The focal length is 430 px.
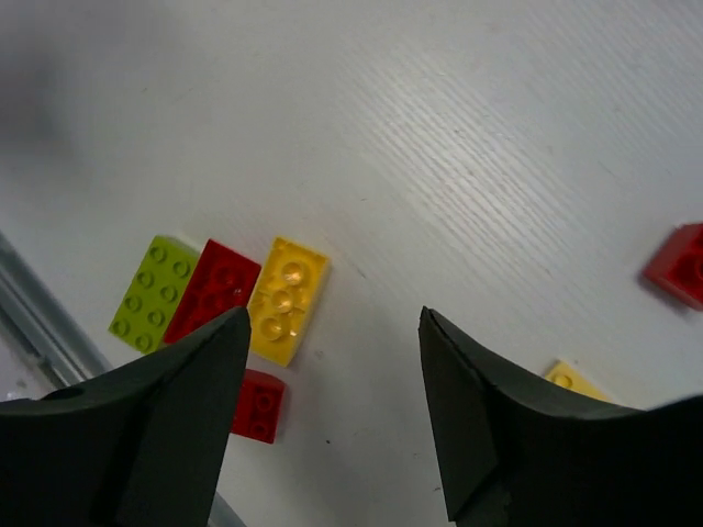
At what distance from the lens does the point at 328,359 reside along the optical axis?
248 mm

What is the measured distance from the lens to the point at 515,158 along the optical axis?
22.9cm

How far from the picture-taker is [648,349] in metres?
0.222

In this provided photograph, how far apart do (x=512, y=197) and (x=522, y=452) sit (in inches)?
7.43

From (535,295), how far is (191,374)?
0.189 metres

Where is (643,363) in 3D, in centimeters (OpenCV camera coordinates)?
(15.2, 4.9, 22.3)

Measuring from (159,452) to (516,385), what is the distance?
0.070m

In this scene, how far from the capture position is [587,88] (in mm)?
222

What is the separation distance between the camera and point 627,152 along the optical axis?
0.220 meters

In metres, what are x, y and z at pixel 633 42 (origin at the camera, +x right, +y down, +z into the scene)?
(0.144, -0.117, 0.218)

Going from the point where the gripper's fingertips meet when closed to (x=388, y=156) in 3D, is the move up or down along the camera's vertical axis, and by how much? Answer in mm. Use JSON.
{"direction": "up", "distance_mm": 80}

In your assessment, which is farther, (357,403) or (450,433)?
(357,403)

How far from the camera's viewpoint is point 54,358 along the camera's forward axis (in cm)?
27.8

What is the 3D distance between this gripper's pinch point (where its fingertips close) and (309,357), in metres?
0.107

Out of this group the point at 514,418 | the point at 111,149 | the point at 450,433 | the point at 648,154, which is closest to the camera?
the point at 514,418

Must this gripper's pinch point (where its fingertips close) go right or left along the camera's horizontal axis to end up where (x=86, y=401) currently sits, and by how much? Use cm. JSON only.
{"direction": "left", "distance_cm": 3.7}

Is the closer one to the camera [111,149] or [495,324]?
[495,324]

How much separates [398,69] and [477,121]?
52 millimetres

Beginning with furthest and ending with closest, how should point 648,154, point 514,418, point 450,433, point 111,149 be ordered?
point 111,149
point 648,154
point 450,433
point 514,418

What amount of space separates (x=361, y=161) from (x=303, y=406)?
145 millimetres

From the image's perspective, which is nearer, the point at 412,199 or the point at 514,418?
the point at 514,418

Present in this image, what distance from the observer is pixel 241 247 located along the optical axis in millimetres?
253

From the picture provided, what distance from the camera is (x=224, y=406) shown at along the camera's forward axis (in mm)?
123

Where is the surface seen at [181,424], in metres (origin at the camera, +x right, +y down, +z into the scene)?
(-0.037, 0.033, 0.093)

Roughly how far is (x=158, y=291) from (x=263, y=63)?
143 millimetres

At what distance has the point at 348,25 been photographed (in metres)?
0.239

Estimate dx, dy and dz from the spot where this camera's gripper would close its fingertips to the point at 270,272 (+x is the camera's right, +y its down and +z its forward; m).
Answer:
(-0.037, -0.015, 0.081)
